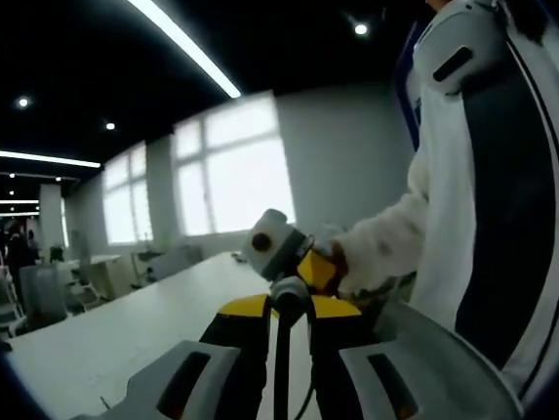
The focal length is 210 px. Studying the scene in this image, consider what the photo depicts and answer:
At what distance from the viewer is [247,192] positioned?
256.2 centimetres

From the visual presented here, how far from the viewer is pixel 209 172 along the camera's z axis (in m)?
2.67

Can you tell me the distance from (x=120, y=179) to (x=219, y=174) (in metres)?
2.32

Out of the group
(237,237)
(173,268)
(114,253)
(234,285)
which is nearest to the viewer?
(234,285)

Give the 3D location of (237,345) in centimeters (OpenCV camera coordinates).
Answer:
(-1.6, 4.9, 6.2)

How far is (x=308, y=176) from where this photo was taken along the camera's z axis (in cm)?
237.0

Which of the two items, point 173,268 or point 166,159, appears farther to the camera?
point 166,159

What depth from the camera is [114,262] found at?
2423 millimetres

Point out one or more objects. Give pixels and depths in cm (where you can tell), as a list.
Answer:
- cable [282,378]
- gland [291,291]: 10.5 cm

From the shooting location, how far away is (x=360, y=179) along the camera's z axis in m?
2.23

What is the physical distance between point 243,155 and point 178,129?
127.4 cm

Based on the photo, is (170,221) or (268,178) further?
(170,221)

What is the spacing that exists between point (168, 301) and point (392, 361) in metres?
1.13

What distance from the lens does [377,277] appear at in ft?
1.09

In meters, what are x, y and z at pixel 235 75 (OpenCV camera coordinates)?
(-0.591, -1.734, 2.242)

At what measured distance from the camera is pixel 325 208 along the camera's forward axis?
2.35 meters

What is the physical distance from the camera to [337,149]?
7.479ft

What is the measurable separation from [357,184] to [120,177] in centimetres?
405.6
